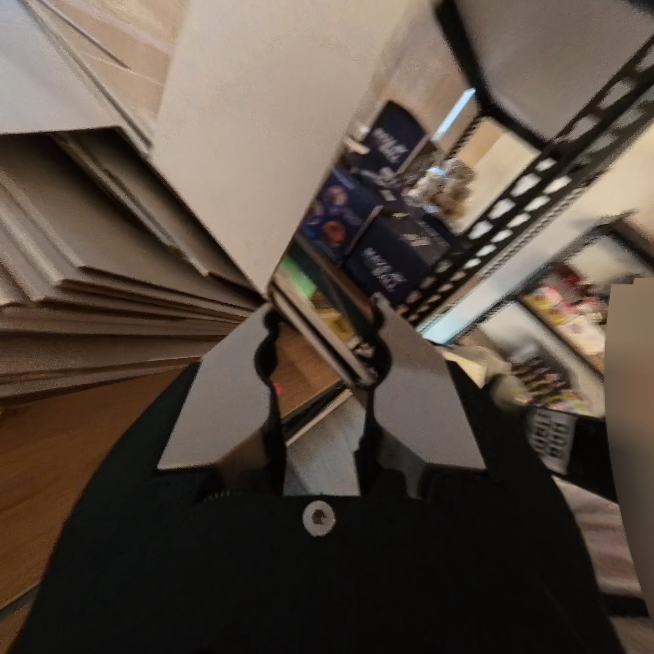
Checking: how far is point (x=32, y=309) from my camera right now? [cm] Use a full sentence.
As far as I can tell, point (x=32, y=309) is 12.9cm from the camera.
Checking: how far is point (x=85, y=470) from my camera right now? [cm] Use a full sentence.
As far as I can tell, point (x=85, y=470) is 23.6cm from the camera.
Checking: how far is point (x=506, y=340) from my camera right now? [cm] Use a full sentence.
As far as I can tell, point (x=506, y=340) is 246.2cm from the camera.
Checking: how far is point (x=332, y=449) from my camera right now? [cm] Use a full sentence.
As far as I can tell, point (x=332, y=449) is 172.8cm from the camera.
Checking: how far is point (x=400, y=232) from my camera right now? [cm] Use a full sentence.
As far as I can tell, point (x=400, y=232) is 62.8cm from the camera.
